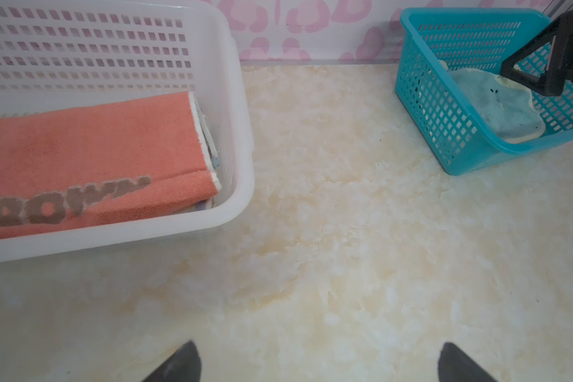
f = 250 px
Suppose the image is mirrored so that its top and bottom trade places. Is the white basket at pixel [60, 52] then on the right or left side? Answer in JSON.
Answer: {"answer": "left"}
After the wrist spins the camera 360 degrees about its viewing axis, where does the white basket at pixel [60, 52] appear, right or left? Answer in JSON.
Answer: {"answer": "left"}
